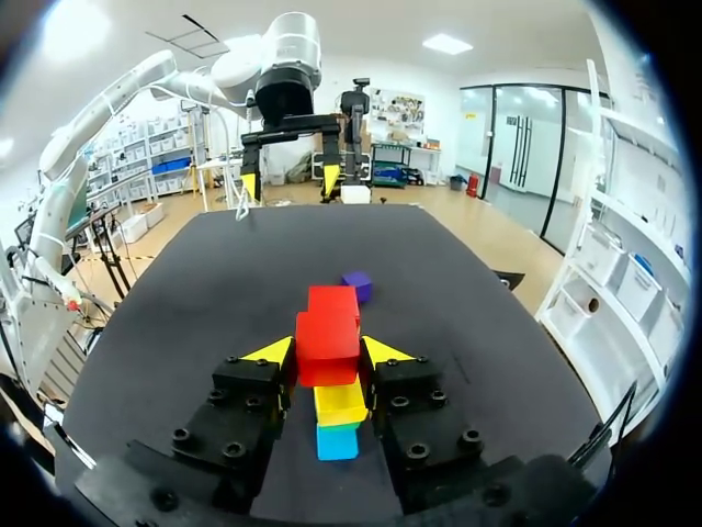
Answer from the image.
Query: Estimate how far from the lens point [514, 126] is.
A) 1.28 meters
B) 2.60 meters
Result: B
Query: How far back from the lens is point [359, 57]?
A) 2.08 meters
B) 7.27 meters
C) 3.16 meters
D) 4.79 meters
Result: C
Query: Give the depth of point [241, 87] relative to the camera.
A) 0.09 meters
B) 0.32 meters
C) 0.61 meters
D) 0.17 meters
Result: B
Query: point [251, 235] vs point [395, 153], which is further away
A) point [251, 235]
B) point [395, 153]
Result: B
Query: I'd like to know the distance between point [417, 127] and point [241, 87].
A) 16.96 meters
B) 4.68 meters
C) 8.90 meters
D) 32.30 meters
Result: B
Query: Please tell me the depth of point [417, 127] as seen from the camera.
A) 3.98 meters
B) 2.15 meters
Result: A
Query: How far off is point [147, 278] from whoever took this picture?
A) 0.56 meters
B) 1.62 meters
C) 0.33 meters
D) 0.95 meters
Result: C
